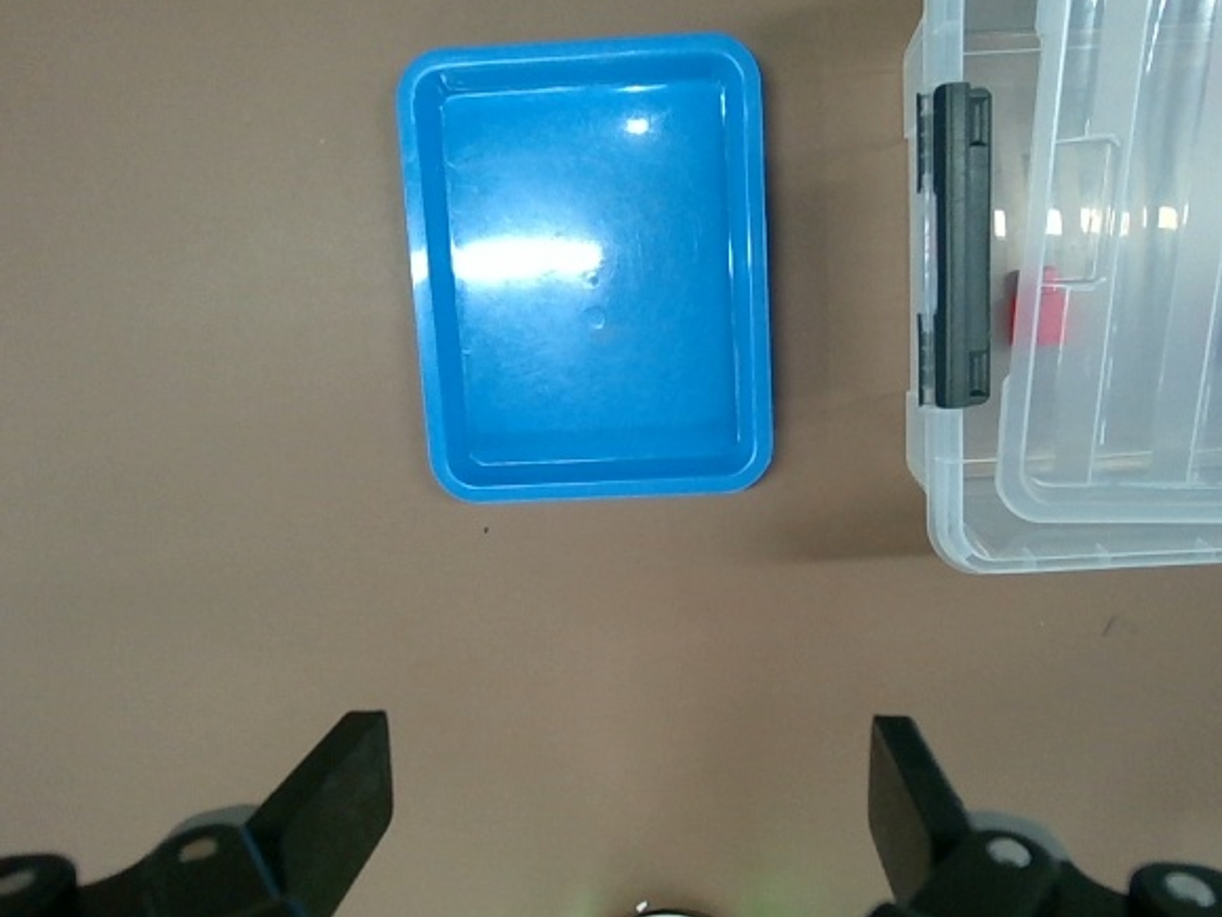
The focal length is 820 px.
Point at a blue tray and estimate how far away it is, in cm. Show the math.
Location: (445, 258)
Edge pixels: (576, 42), (606, 497)
Apparent size = √((606 - 576)² + (497 - 42)²) = 456 px
Real size ≈ 33.1 cm
Distance = focal length · real size / apparent size = 820 · 33.1 / 456 = 59.5 cm
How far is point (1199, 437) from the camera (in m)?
0.64
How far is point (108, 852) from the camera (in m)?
0.72
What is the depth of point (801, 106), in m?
0.61
